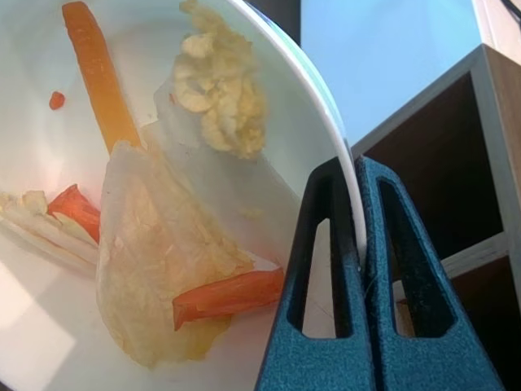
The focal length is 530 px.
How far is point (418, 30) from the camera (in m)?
0.61
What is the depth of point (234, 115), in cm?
13.6
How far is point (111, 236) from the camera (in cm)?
15.2
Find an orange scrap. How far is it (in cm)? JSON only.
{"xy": [116, 123], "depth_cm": 14.7}
